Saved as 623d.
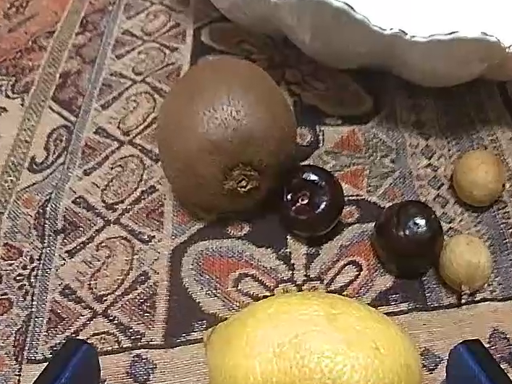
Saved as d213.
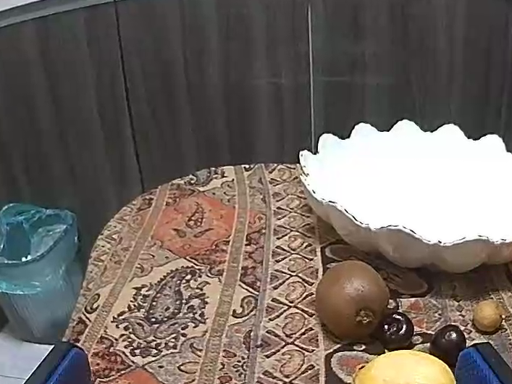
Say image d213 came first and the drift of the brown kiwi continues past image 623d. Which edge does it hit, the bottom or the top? The top.
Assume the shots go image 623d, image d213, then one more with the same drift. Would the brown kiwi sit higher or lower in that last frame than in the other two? Lower.
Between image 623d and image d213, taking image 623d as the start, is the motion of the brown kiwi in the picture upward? No.
